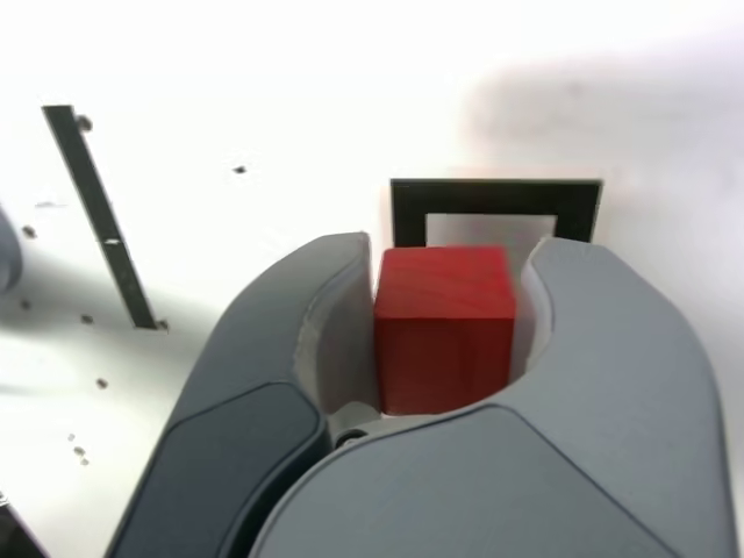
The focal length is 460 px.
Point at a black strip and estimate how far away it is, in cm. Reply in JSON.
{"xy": [99, 230], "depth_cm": 28.1}
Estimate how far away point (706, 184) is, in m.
0.194
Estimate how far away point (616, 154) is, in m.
0.196
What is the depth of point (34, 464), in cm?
46.3
